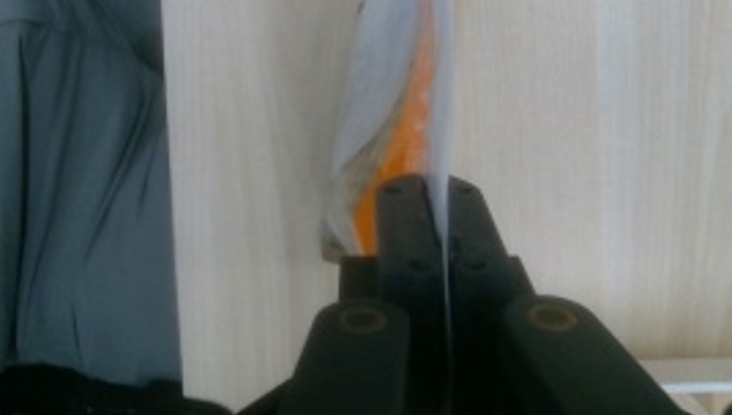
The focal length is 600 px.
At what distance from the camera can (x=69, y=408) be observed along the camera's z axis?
0.44m

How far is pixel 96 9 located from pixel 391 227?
313 mm

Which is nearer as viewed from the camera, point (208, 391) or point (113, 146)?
point (208, 391)

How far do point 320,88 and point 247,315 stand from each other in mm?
109

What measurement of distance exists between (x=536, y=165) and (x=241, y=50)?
0.461 feet

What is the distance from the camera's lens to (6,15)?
0.933 ft

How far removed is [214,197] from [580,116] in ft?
0.55

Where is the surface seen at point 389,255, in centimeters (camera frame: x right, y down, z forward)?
(0.3, 0.7, 8.6)

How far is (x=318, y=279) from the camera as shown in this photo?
270mm

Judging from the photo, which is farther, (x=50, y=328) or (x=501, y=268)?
(x=50, y=328)

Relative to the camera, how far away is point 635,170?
257 mm

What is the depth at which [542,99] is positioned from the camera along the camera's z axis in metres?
0.26

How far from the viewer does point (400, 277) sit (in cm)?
8.3

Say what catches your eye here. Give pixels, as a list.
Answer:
- pouch (400, 126)

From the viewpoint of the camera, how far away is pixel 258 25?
0.26m

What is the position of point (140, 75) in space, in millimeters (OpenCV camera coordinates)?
(-135, -79, 352)

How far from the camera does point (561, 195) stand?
0.26m

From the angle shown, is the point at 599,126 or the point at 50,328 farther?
the point at 50,328
